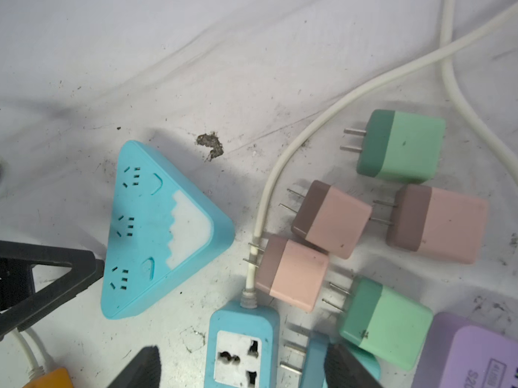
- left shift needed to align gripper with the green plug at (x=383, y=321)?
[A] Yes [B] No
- B
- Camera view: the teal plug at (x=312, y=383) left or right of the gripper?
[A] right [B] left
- A
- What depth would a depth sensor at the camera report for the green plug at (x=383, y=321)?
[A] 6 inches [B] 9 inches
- A
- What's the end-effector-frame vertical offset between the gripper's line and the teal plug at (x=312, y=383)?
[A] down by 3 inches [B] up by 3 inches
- A
